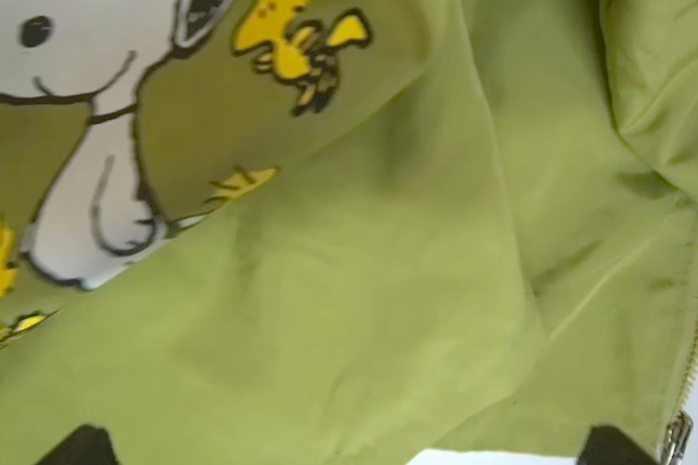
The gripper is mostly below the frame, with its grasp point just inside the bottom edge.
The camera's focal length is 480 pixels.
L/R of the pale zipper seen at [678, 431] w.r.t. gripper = right
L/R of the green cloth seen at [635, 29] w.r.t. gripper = right
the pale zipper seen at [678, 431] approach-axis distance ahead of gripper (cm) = 10.6
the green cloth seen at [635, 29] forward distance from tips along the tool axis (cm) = 11.5
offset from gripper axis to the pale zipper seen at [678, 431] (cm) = 17.4 right, 13.3 down
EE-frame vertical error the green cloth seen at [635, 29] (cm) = 5.6 up
